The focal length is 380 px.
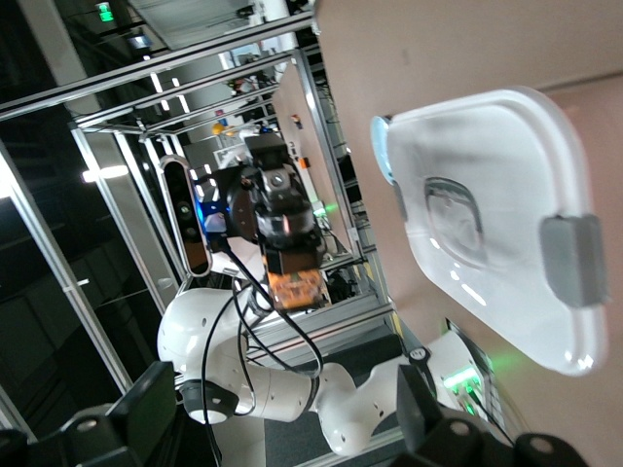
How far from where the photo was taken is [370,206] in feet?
4.623

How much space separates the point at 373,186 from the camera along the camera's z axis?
49.79 inches

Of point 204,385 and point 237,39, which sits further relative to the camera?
point 237,39

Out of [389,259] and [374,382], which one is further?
[389,259]

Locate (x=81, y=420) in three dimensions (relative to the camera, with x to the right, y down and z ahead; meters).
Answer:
(-0.068, 0.054, 0.109)

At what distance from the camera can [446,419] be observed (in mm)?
110

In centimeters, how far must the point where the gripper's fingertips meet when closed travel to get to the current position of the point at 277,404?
72.3

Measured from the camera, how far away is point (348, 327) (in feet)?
5.479

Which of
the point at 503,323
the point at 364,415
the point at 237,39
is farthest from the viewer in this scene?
the point at 237,39

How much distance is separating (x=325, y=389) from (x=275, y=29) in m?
1.177

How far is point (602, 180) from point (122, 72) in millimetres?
1386

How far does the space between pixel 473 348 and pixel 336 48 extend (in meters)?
0.939

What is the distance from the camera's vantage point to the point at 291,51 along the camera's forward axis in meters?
2.015

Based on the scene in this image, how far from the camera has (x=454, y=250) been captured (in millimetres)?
416

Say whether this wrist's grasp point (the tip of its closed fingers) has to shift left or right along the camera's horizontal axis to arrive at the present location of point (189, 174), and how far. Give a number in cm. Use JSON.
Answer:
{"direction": "left", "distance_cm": 9.9}

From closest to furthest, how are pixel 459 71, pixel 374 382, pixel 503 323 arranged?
pixel 503 323 < pixel 459 71 < pixel 374 382

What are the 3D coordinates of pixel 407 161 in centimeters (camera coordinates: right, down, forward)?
(11.4, -9.0, 45.8)

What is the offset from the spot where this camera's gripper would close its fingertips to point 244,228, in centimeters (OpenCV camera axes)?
(-4.9, -6.6, 16.5)

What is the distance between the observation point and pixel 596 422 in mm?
528

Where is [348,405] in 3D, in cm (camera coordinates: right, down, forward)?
(7.9, 38.6, 85.0)

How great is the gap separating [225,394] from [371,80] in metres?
0.793

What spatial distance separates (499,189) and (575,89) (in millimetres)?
183

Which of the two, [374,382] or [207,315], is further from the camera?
[374,382]

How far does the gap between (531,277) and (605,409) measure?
14.12 inches

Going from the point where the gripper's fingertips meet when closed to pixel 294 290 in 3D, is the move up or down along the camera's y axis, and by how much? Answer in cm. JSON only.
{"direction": "up", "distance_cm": 2.6}

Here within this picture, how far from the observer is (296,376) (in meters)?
0.887

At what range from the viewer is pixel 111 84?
1.272 m
